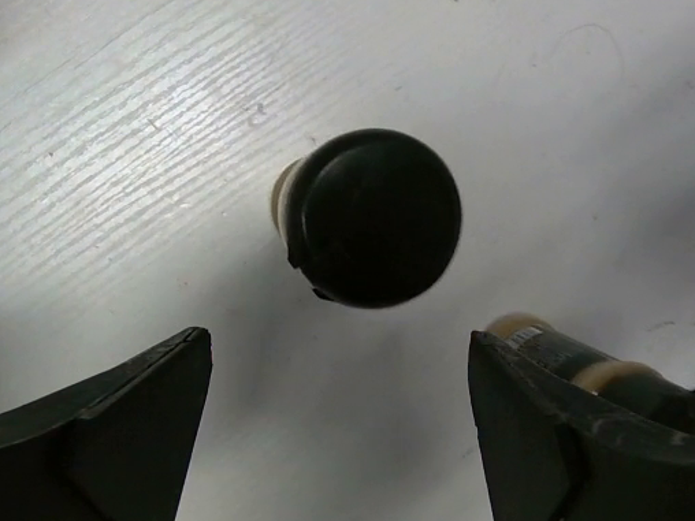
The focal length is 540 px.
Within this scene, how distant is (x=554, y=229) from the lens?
24.2 cm

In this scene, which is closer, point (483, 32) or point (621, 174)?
point (483, 32)

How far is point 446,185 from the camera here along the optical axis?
0.397 feet

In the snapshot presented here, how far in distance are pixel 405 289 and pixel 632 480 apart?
7.0 centimetres

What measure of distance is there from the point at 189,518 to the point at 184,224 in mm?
126

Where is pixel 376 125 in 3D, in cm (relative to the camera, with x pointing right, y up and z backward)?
(1.2, 5.5, -22.1)

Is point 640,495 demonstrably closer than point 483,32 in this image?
Yes

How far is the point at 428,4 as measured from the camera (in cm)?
21.9

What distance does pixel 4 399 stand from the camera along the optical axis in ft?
0.68

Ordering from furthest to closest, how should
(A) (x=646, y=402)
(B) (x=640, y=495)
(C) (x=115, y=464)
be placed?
(A) (x=646, y=402)
(C) (x=115, y=464)
(B) (x=640, y=495)

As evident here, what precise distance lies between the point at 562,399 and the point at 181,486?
0.298ft

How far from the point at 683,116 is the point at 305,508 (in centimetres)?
25.0

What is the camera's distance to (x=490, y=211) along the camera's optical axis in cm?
23.5

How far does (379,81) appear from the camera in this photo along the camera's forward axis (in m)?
0.22

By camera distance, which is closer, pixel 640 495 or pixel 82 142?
pixel 640 495

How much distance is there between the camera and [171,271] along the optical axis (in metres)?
0.21

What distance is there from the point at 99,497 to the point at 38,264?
5.71 inches

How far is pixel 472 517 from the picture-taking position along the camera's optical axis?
0.25 m

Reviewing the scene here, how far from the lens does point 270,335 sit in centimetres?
22.4

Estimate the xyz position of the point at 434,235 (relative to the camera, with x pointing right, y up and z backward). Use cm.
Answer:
(2.0, 0.6, -12.2)

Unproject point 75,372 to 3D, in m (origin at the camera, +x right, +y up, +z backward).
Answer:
(-0.107, -0.044, -0.212)

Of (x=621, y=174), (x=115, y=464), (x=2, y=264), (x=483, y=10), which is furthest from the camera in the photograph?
(x=621, y=174)

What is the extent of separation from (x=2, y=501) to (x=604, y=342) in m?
0.25
